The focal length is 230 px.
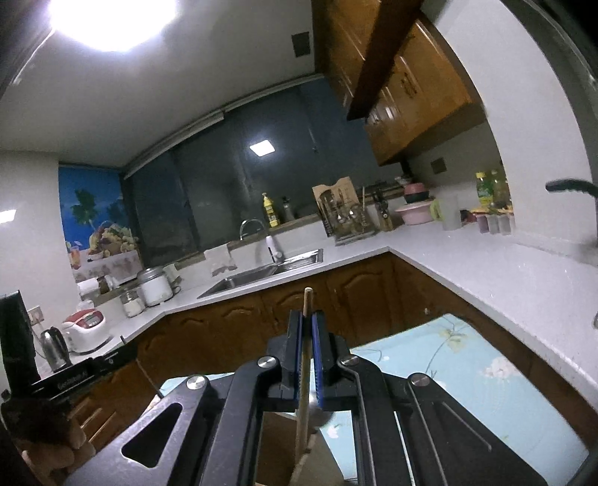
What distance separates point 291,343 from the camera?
0.09 meters

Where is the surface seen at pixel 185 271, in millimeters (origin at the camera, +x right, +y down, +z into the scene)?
(-1033, 129, 1822)

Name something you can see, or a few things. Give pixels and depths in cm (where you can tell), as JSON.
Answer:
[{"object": "wooden stick", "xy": [307, 359]}, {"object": "floral cloth", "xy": [467, 378], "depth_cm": 25.9}]

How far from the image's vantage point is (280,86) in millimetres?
1617

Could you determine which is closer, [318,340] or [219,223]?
[318,340]

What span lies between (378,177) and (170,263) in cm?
203.9

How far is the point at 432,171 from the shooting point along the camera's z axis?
131.0 centimetres

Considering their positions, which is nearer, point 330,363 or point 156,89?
point 330,363

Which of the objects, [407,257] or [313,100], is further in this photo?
[313,100]

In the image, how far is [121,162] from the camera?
169.7 centimetres

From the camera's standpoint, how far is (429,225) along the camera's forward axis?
119.2 cm

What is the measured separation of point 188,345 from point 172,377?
254mm

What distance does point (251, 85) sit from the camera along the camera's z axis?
1.52 metres

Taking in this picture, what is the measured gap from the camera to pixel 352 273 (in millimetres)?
1146

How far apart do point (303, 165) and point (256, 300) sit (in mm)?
1136

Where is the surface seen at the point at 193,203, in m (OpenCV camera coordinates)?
(-1.005, -0.481, 1.903)

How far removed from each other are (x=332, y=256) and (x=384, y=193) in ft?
2.23

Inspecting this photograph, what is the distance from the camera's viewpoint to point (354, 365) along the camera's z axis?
76 mm
